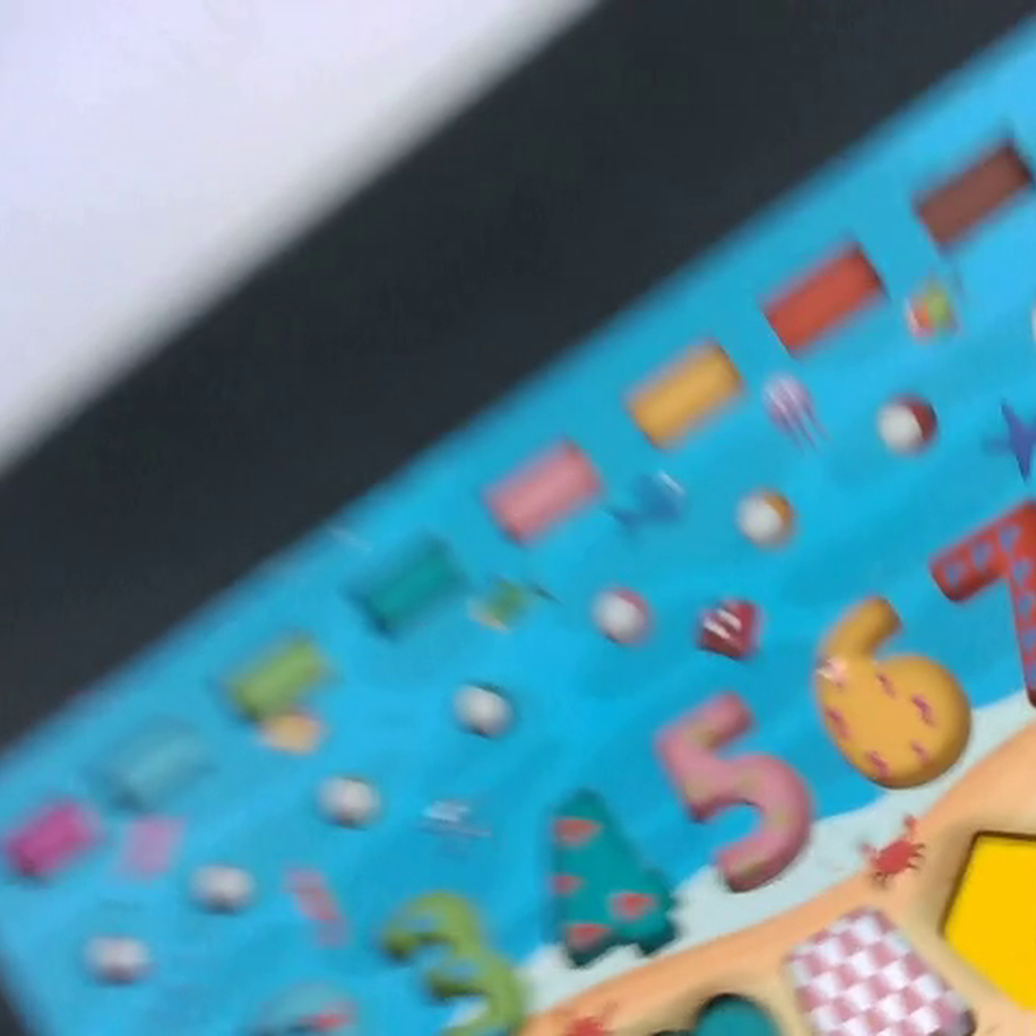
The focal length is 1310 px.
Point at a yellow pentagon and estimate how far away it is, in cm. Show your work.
Pixel: (1002, 905)
Opposite edges: (995, 984), (998, 835)
Span in the image = √((998 − 995)² + (984 − 835)²) = 149 px
Physical span ≈ 3.1 cm
Depth = focal length × physical span ÷ span in the image = 1310 × 3.1 ÷ 149 = 27.3 cm
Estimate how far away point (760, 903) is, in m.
0.291
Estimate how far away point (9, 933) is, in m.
0.333
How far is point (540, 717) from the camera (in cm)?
30.9
